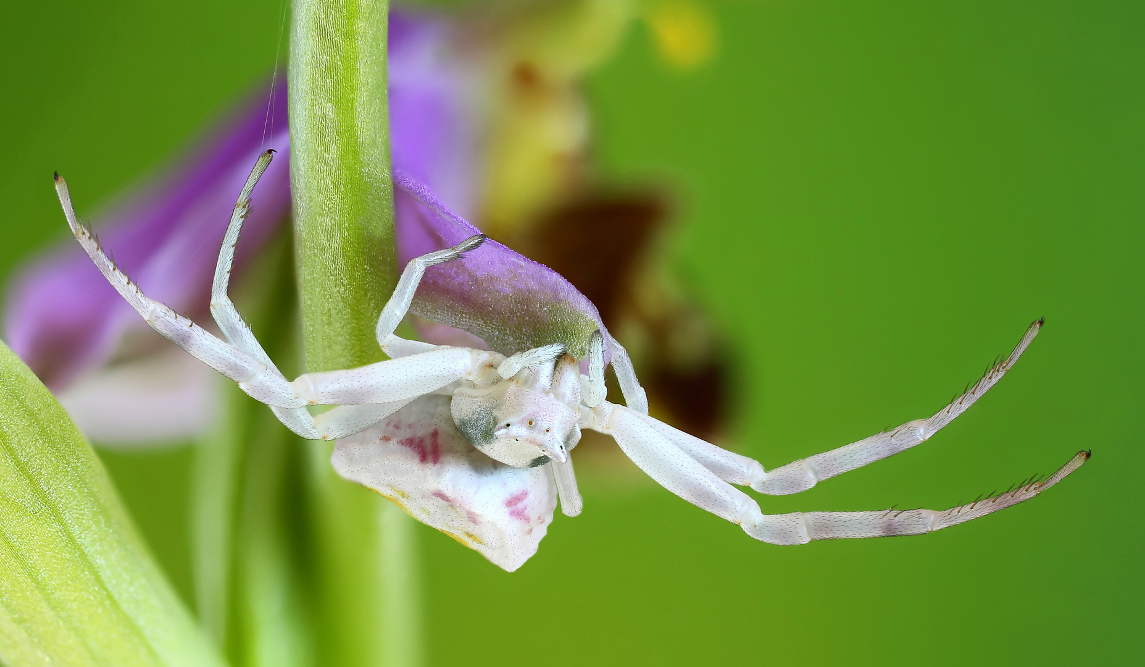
Measured from the camera, the white crab spider at pixel x=521, y=424 is 3 centimeters away.
The camera depth at the purple flower petal at pixel x=488, y=282 is 3 centimeters.
At its longest, the white crab spider at pixel x=521, y=424 measures roughly 2 centimeters.
